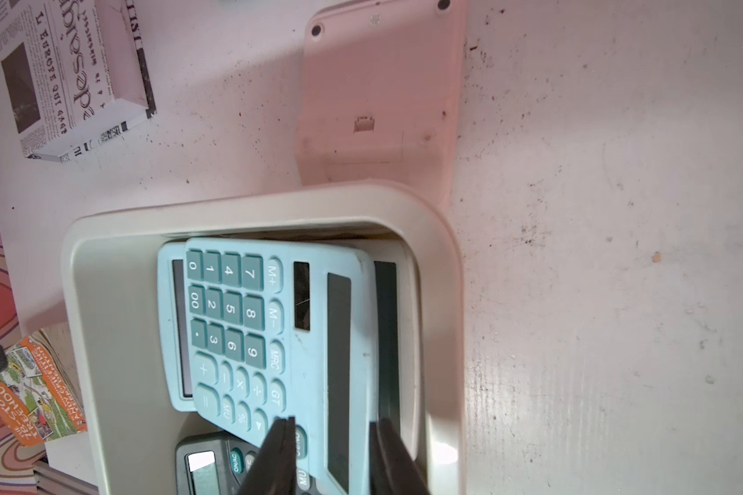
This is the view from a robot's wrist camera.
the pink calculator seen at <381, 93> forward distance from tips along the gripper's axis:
181 mm
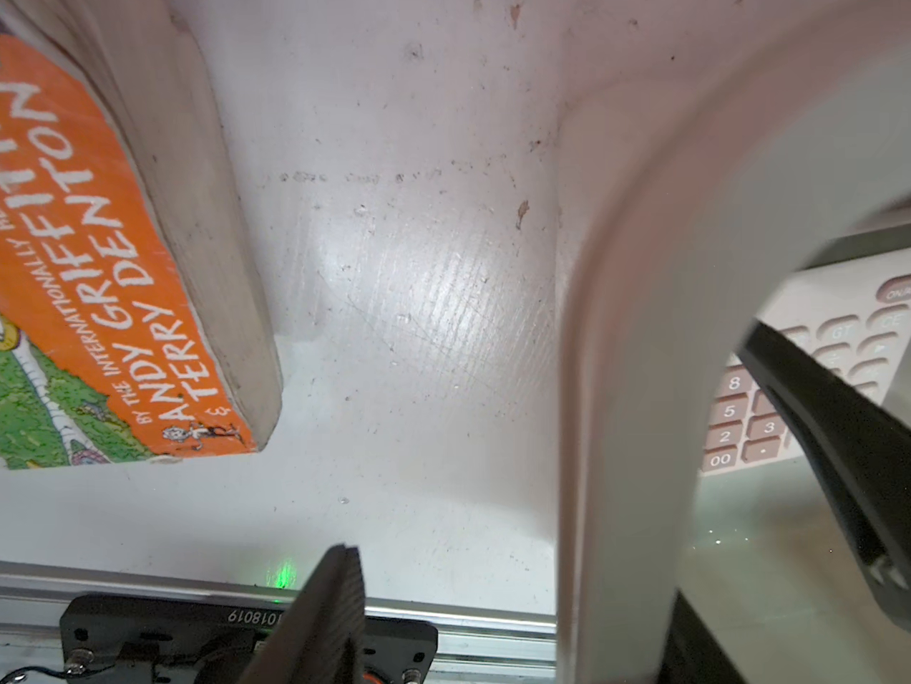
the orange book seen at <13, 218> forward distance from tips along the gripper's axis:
46 mm
